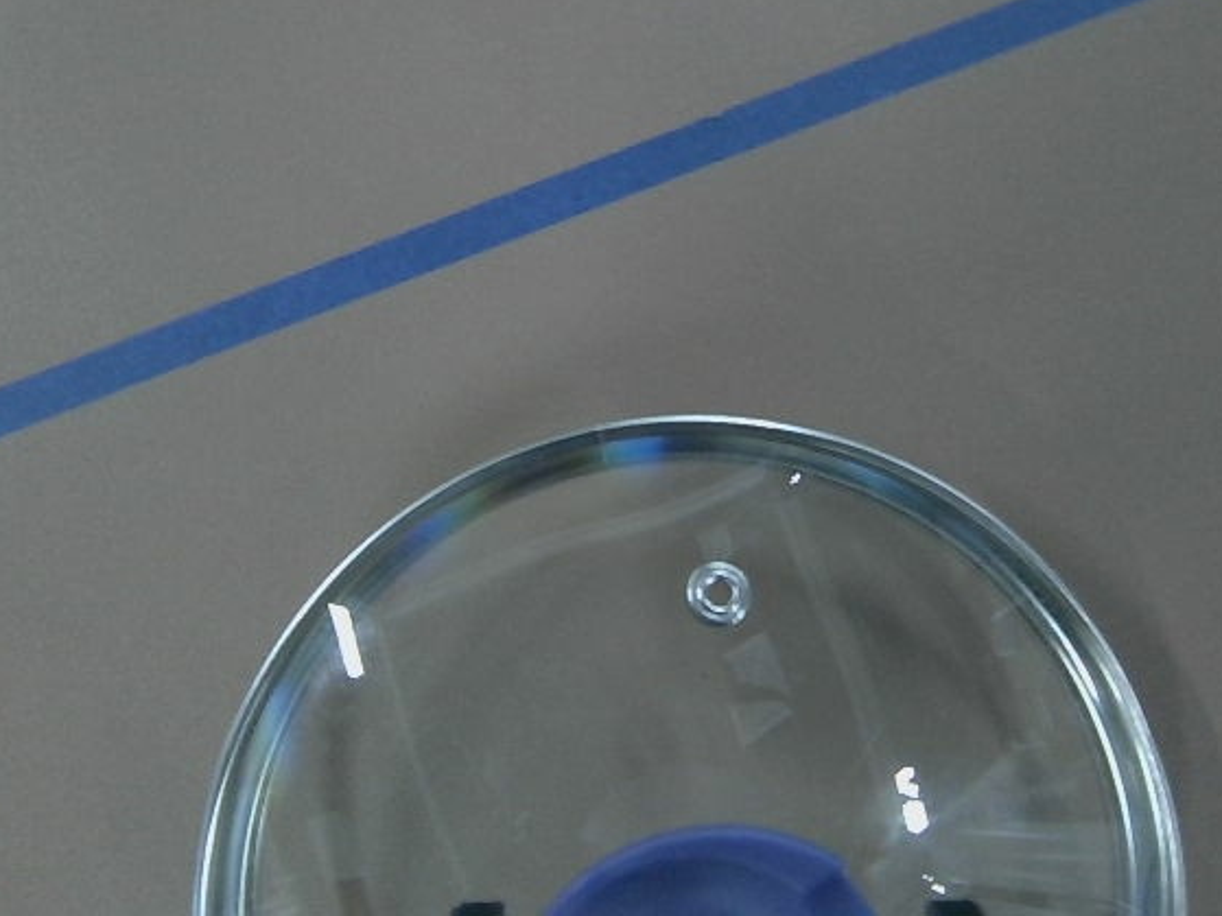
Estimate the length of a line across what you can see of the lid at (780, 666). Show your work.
True size ≈ 16.8 cm
Opposite edges: (265, 666), (1118, 666)
Size in pixels = 1118 − 265 = 853 px
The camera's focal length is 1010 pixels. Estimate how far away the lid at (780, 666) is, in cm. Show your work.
Depth = focal length × true size ÷ size in pixels = 1010 × 16.8 ÷ 853 = 19.9 cm
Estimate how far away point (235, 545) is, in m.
0.214
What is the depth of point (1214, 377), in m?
0.214
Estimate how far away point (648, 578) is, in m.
0.207
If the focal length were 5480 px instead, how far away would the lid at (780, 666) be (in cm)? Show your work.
Depth = focal length × true size ÷ size in pixels = 5480 × 16.8 ÷ 853 = 107.9 cm
